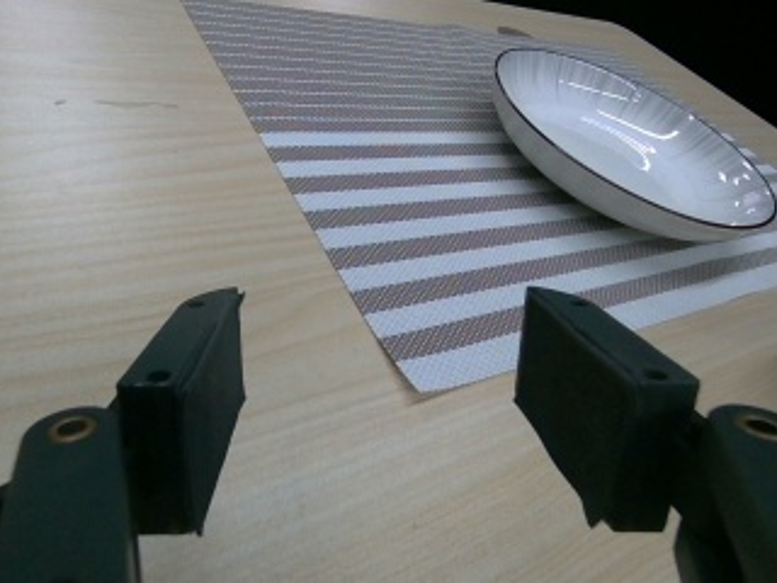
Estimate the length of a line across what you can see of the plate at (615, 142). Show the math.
True size ≈ 16.5 cm
Edges: (494, 85), (770, 223)
Size in the image = √((770 − 494)² + (223 − 85)²) = 309 px
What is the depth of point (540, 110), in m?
0.358
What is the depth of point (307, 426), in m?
0.158
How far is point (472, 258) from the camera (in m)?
0.236
